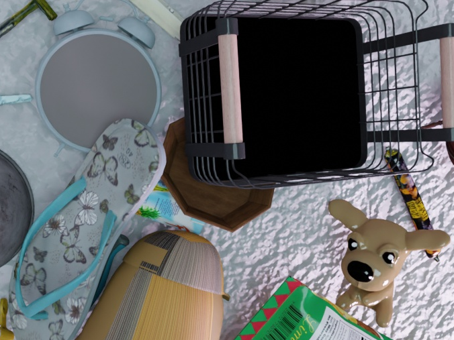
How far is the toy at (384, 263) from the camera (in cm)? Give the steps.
Opposite edges: (328, 204), (450, 241)
True size ~ 13.8 cm
Size in pixels = sqrt((450 - 328)**2 + (241 - 204)**2) = 127 px
Focal length ~ 620 px
Depth = focal length * true size / size in pixels = 620 * 13.8 / 127 = 67.4 cm
